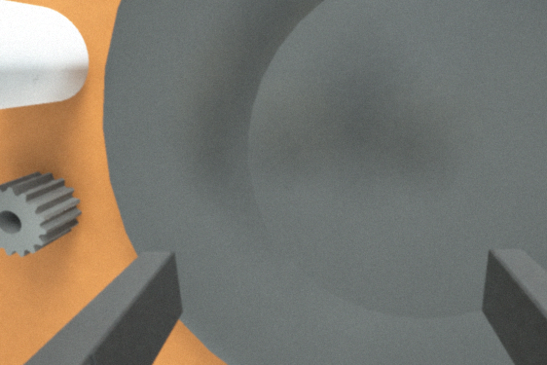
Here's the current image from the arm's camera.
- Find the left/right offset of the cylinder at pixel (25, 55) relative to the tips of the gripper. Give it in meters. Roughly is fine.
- left: 0.10 meters
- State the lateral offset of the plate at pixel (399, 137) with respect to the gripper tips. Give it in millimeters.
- right: 27 millimeters
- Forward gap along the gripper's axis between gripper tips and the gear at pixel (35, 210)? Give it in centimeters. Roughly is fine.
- 5 centimeters
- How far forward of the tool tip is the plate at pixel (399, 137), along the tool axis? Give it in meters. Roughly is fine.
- 0.06 meters
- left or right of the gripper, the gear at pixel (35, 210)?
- left
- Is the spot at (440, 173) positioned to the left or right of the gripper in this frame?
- right
